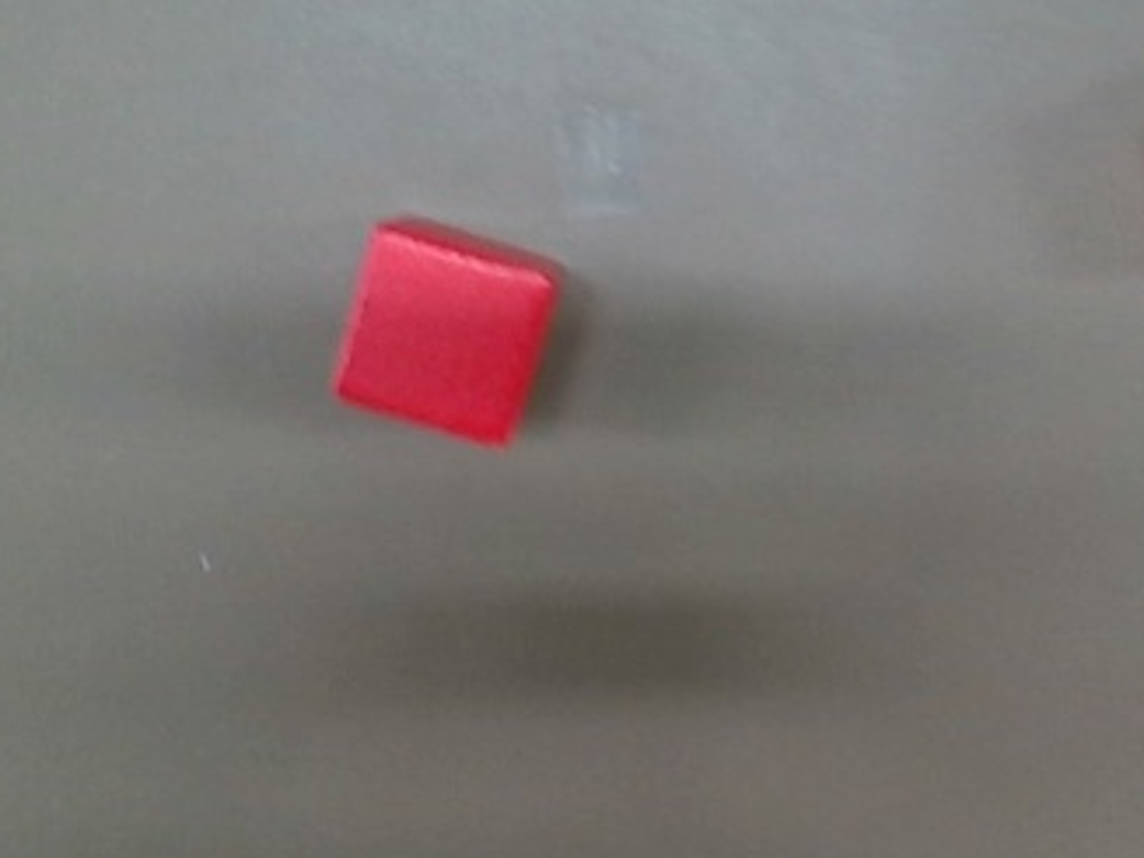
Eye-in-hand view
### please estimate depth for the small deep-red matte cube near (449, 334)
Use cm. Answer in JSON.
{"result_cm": 36.6}

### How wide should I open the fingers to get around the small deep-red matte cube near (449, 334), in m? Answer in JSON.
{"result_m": 0.054}

